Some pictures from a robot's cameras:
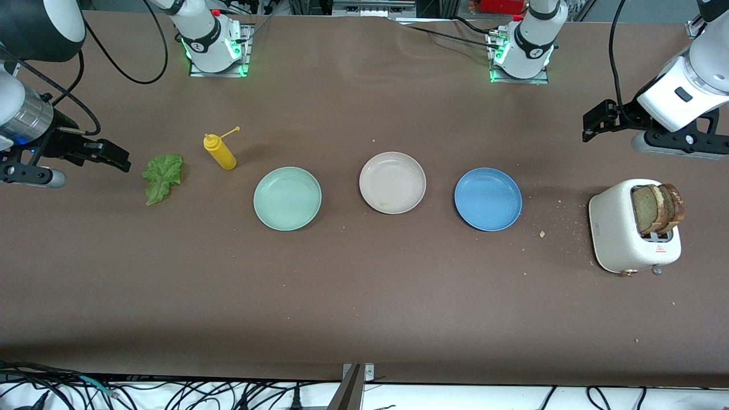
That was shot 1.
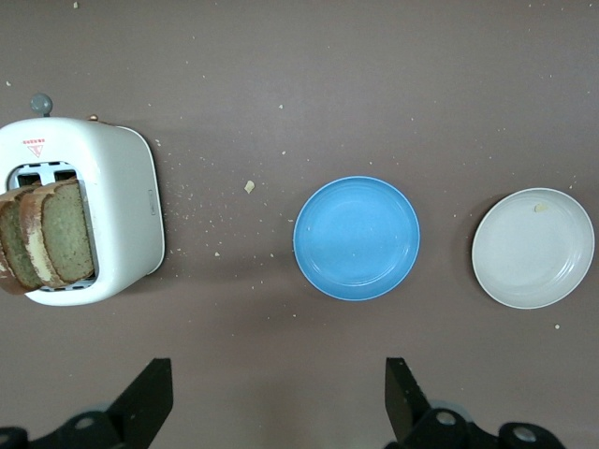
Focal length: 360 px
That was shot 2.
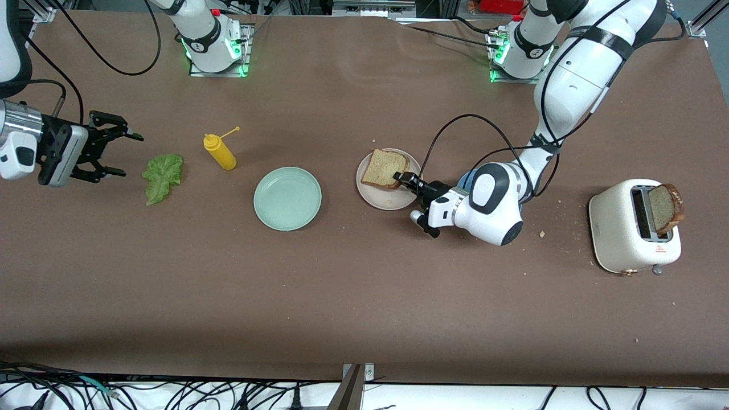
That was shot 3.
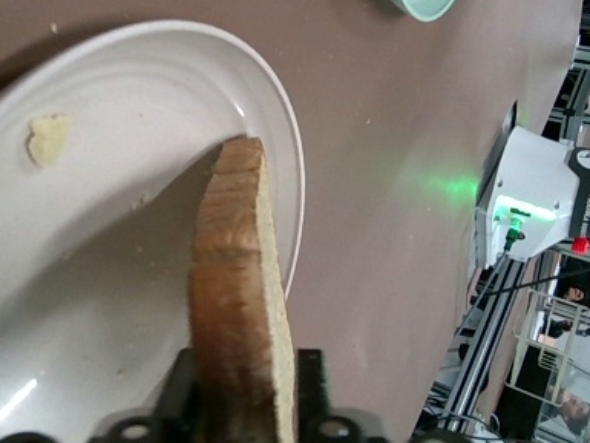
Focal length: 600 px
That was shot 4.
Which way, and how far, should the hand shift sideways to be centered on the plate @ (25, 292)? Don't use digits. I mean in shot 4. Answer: three inches left
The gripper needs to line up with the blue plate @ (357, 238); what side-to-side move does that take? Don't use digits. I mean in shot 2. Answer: four inches right
